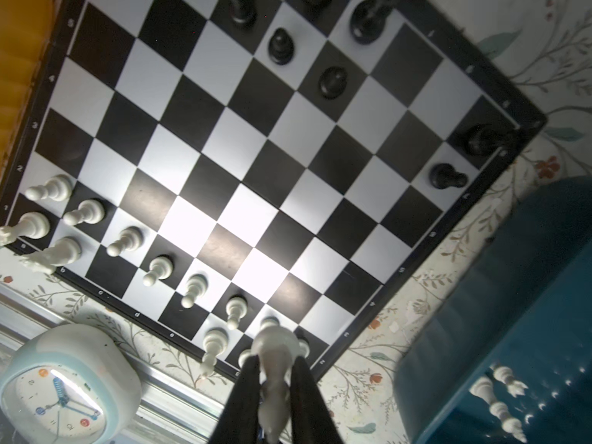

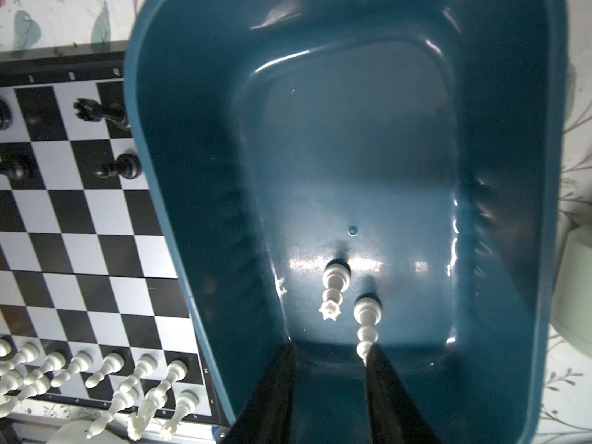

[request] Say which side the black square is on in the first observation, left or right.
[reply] Right.
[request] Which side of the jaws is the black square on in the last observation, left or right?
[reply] Left.
